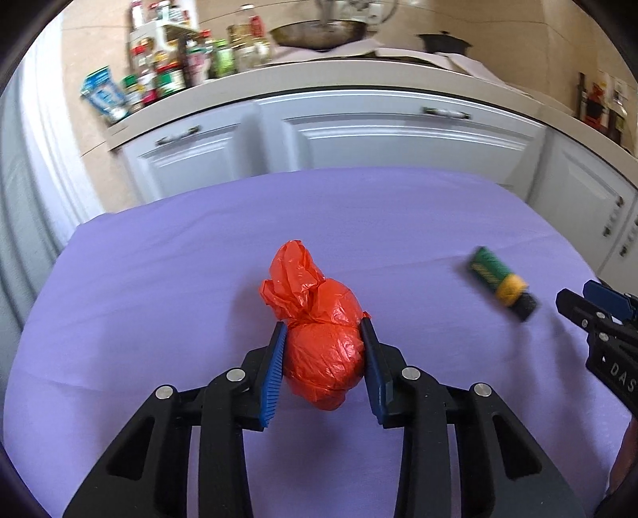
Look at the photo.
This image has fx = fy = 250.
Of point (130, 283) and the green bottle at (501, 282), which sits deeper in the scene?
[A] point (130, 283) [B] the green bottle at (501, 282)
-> A
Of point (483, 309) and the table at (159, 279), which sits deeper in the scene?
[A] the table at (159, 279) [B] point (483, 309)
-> A
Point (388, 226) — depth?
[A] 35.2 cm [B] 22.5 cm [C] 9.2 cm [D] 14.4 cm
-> B
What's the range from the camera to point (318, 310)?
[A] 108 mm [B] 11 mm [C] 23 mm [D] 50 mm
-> A
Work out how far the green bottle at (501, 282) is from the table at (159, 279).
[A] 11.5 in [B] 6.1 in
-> A
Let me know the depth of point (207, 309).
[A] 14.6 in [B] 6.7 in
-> B
